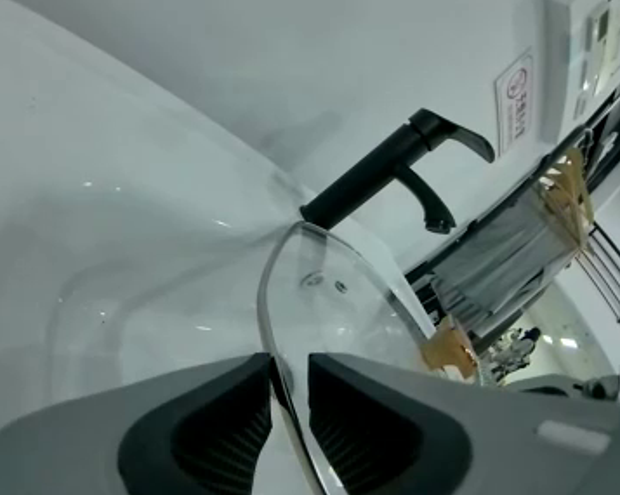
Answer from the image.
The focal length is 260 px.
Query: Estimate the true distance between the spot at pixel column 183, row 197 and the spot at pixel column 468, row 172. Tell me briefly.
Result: Close to 59.5 cm.
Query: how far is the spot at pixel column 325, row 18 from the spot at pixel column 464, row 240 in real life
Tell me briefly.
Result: Close to 71.7 cm.
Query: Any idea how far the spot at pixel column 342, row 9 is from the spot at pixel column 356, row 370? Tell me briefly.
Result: Best guess: 31.2 cm.
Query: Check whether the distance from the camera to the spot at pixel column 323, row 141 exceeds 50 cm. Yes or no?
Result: no
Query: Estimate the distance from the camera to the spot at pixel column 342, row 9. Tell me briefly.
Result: Estimated at 21.0 cm.
